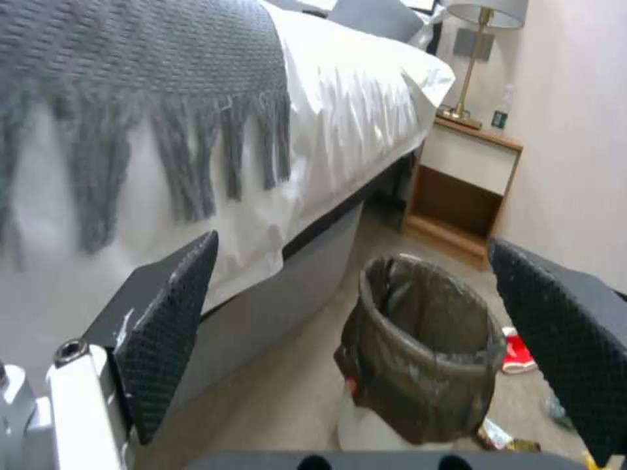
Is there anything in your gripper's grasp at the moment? No, my gripper is open and isn't holding anything.
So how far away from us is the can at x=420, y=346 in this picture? 42.2 cm
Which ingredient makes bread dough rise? Yeast
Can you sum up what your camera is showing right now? A bedroom seen from my gripper, with a bin lined with a dark plastic bag on the floor beside a bed and a nightstand further back.
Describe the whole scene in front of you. I'm looking into a room with a bed on the left, covered in white bedding and a grey fringed throw. A bin with a dark plastic liner stands on the floor between my gripper's fingers, with a few colourful bits of litter to its right. In the background, a wooden nightstand with a white drawer front holds a lamp and a small bottle.
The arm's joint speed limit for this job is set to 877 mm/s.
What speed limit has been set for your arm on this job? The speed limit is set to 877 mm/s.
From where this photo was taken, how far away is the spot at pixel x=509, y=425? 73.9 cm
